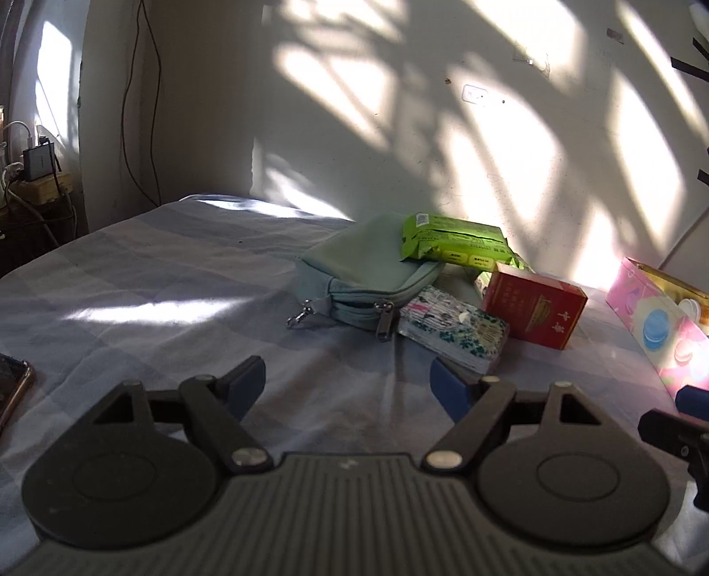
Prompt: How much distance separates the camera from the spot at pixel <204, 169>?
Response: Approx. 0.514 m

Prompt: How far are the spot at pixel <480, 140> and the green zip pouch located at <364, 270> from each other?
Response: Approx. 0.269 m

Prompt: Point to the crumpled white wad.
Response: No crumpled white wad in this image

Prompt: The spot at pixel <271, 131> is how far from the red box located at <536, 307>?
Response: Approx. 0.428 m

Prompt: How far is it from the spot at pixel <607, 147> over to the spot at pixel <222, 502>?
Response: Approx. 0.536 m

Prompt: How far is the floral tissue pack from me, looking through this camera?
Response: Approx. 0.222 m

